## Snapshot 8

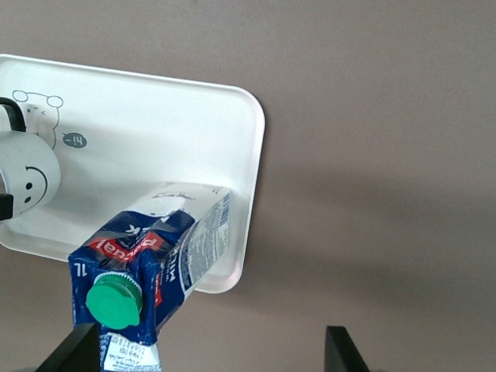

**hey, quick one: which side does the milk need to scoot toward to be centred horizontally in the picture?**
right

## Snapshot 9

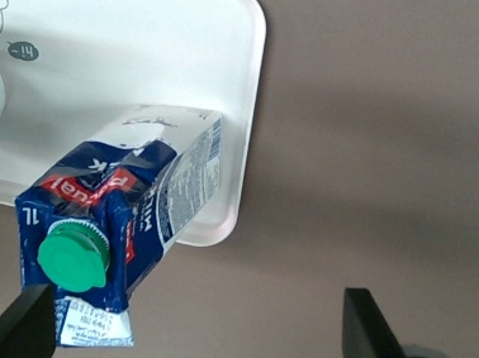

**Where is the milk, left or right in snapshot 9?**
left

